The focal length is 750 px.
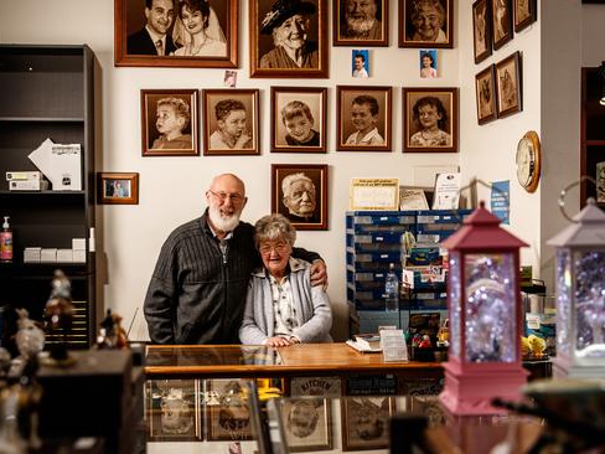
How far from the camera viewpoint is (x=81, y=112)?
18.3 ft

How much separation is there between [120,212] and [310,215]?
55.8 inches

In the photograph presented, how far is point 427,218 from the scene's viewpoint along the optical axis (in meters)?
5.15

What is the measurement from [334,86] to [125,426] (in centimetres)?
436

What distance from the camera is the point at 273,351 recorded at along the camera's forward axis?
376 centimetres

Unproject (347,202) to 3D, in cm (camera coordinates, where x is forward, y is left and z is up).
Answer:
(579, -35, 19)

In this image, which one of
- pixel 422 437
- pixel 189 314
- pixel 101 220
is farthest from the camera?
pixel 101 220

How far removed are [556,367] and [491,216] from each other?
44 cm

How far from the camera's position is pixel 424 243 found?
5.11 metres

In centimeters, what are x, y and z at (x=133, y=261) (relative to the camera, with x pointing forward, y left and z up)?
(571, 127, -26)

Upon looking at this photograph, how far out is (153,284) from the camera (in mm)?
4915

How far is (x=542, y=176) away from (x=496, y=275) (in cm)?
210

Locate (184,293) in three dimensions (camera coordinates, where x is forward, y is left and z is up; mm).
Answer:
(4886, 761, -427)

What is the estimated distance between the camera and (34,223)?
5.63 m

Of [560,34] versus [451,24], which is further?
[451,24]

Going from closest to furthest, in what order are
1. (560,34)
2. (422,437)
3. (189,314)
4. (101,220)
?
(422,437)
(560,34)
(189,314)
(101,220)

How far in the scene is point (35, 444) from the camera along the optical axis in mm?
1497

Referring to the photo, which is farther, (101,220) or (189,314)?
(101,220)

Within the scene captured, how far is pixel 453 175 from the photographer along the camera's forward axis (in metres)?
5.52

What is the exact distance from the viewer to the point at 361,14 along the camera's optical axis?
574 centimetres

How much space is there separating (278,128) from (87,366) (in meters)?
4.18

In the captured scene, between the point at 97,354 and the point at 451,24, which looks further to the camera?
the point at 451,24

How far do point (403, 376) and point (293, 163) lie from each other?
2.67 meters
